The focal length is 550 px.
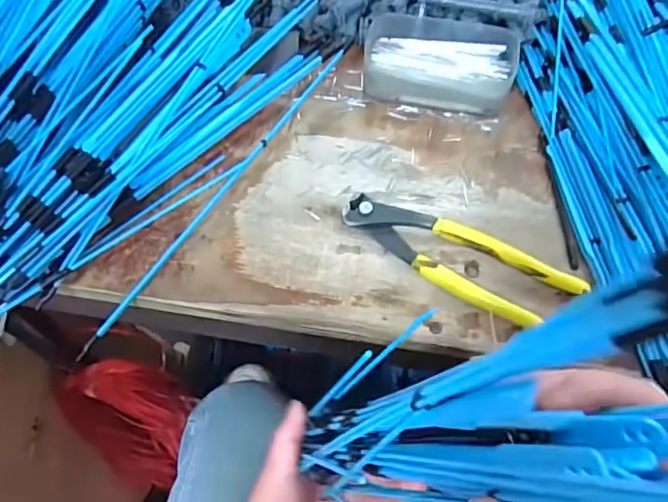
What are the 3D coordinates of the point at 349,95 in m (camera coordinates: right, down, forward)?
(0.013, -0.130, 0.461)

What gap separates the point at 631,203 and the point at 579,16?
0.552 ft

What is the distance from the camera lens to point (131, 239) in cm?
38.6

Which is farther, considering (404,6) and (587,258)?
(404,6)

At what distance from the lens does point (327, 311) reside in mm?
359

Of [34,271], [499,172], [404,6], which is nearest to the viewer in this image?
[34,271]

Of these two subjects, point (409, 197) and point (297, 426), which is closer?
point (297, 426)

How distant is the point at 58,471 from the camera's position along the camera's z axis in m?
0.574

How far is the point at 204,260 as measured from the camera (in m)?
0.377

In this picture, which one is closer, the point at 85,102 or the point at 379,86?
the point at 85,102

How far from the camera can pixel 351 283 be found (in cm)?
36.8

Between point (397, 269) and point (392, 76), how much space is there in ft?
0.559

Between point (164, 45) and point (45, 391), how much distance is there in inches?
14.50

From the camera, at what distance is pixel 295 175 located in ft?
1.372

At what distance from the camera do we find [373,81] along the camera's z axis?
0.450 m

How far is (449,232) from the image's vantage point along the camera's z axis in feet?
1.231

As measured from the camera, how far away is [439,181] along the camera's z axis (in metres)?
0.412

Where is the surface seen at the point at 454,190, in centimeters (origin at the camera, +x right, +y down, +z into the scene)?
(8.9, -4.4, 40.8)

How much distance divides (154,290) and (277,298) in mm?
83

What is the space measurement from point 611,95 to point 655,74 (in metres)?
0.032

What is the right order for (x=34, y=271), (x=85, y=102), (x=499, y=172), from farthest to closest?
1. (x=499, y=172)
2. (x=85, y=102)
3. (x=34, y=271)

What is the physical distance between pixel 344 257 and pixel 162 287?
12.4 cm

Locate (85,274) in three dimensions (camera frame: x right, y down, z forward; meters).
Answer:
(-0.168, 0.016, 0.374)
